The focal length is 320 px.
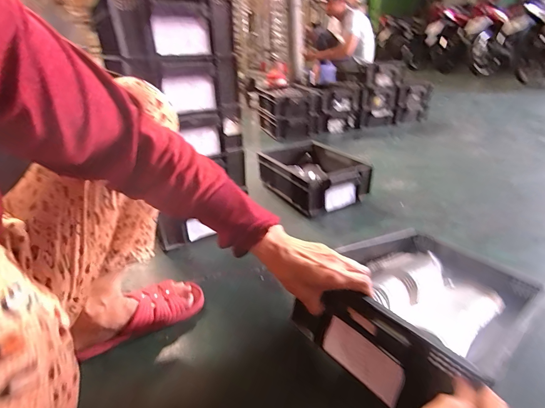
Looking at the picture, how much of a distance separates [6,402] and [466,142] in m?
1.87

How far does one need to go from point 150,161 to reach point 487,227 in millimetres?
896

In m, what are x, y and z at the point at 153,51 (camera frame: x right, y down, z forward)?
(-0.232, -0.299, 0.623)

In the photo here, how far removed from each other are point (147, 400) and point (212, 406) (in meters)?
0.09

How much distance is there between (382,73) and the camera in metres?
1.72

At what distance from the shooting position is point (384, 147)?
153.3 centimetres

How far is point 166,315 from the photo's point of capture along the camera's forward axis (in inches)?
22.50

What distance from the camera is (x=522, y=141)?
5.399ft

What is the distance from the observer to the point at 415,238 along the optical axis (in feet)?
2.08

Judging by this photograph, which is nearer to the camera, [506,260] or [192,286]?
[192,286]

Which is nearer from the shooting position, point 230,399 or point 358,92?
point 230,399

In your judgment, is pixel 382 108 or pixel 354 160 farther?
pixel 382 108

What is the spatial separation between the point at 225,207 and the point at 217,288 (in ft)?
1.21

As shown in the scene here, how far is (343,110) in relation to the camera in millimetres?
1730

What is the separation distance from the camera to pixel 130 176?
34.8 cm

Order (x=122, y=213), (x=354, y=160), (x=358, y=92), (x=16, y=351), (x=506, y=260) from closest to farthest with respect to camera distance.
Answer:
(x=16, y=351)
(x=122, y=213)
(x=506, y=260)
(x=354, y=160)
(x=358, y=92)

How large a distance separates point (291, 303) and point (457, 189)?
786 mm

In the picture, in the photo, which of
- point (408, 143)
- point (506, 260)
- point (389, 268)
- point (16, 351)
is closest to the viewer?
point (16, 351)

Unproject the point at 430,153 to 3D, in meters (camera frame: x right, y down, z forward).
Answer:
(0.737, -0.236, 1.431)

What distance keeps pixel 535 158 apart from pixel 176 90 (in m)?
1.53

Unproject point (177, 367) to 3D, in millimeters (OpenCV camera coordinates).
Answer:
(-152, 264, 519)

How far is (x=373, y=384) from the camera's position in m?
0.38

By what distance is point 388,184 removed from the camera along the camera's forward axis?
1.13 metres
